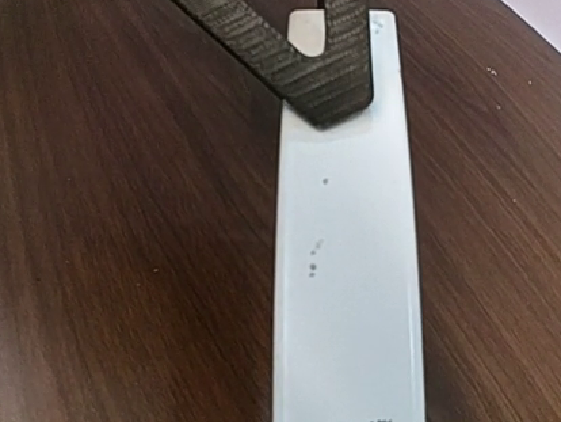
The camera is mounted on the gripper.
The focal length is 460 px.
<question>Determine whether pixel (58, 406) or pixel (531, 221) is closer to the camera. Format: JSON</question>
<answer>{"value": "pixel (58, 406)"}</answer>
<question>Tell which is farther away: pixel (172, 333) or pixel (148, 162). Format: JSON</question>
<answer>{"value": "pixel (148, 162)"}</answer>
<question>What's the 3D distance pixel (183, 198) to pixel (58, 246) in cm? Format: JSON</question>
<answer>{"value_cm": 7.0}</answer>
